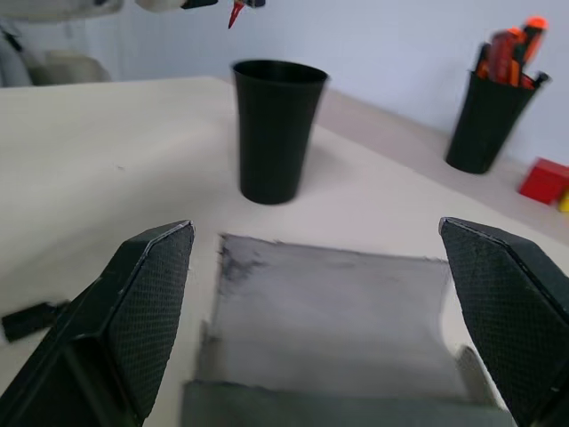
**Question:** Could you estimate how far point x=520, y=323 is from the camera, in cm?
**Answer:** Point x=520, y=323 sits about 6.7cm away.

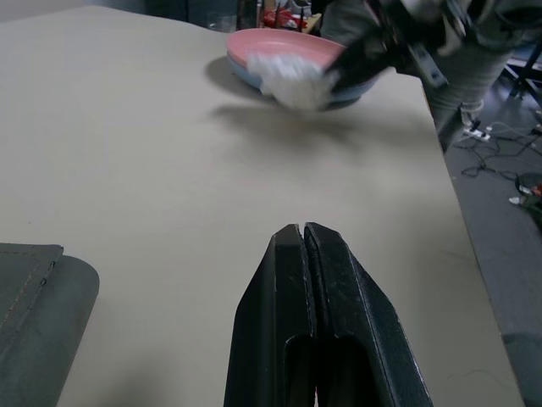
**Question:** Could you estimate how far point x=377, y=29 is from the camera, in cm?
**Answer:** Point x=377, y=29 sits about 26.7cm away.

